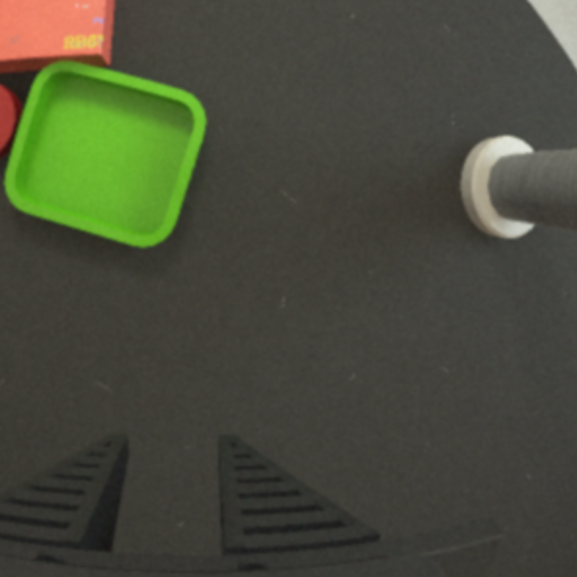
- The spot at pixel column 76, row 14 — depth? Round it.
- About 26 cm.
- Please report the distance between the lens and the spot at pixel column 525, row 425. Round it.
- About 46 cm.
- Quick one: the box at column 32, row 22 nearer the lens than the spot at pixel column 0, row 462?
- Yes.
- Where along the depth axis is the spot at pixel column 568, row 482, counting from the camera? Round it.
- About 51 cm.
- Check: the tray at column 106, row 153 nearer than 10 cm to camera?
- No.
- Which would the camera see as farther away: the spot at pixel column 14, row 43 or the spot at pixel column 47, row 336?
- The spot at pixel column 47, row 336.
